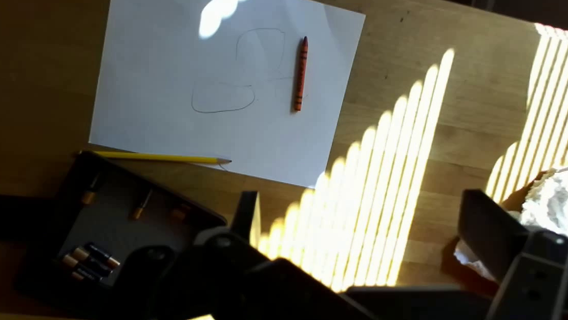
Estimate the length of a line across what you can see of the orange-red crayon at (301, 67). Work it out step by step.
Physical span: about 8.7 cm
Endpoints: (297, 111), (305, 36)
Apparent span = sqrt((305 - 297)^2 + (111 - 36)^2) = 75 px
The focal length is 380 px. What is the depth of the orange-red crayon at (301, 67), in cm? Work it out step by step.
Distance = focal length * physical span / apparent span = 380 * 8.7 / 75 = 44.1 cm
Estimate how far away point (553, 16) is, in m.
1.164
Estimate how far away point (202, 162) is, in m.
0.449
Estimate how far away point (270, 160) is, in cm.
46.3
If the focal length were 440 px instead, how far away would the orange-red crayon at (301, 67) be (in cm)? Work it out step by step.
Distance = focal length * physical span / apparent span = 440 * 8.7 / 75 = 51.0 cm
